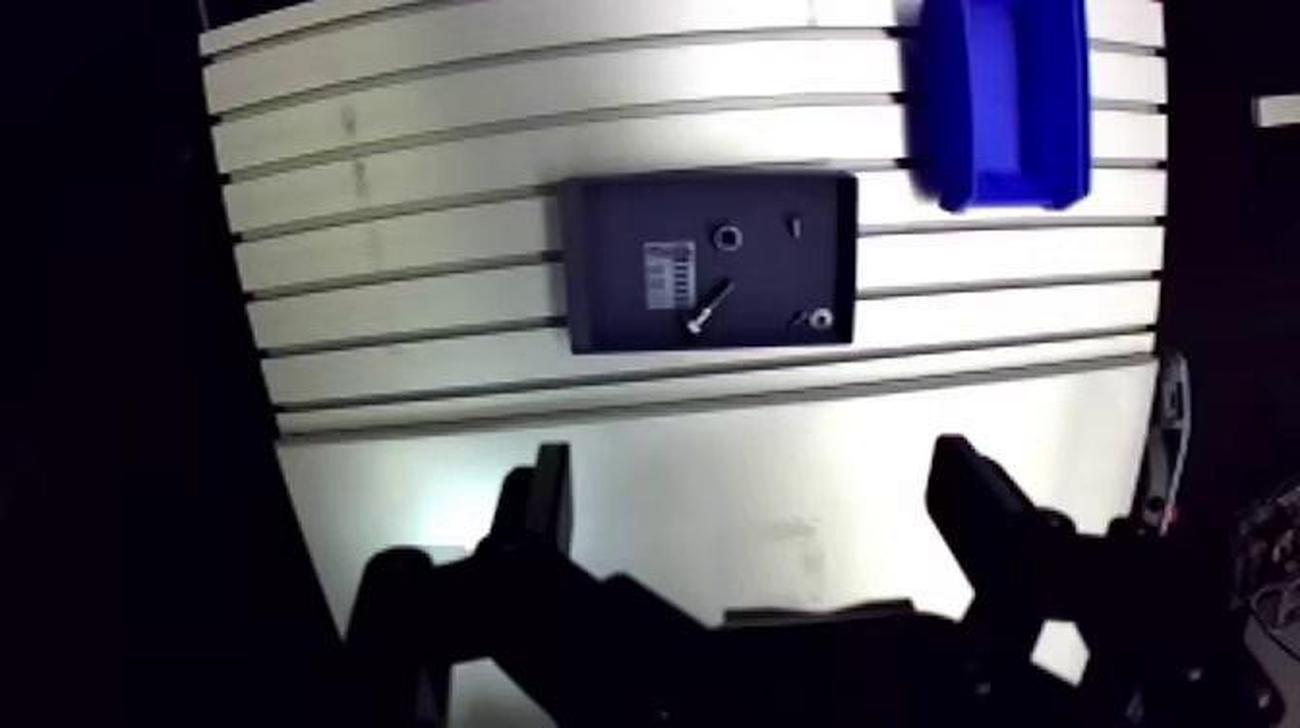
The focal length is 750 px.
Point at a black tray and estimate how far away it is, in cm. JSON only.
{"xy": [598, 320], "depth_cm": 55.4}
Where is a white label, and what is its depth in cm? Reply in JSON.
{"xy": [668, 272], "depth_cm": 54.1}
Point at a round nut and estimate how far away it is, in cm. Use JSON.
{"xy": [730, 235], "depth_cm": 52.9}
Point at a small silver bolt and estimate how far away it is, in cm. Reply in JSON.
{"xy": [710, 310], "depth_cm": 54.3}
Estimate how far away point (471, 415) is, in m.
0.59
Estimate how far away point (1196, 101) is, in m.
1.27
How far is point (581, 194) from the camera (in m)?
0.50
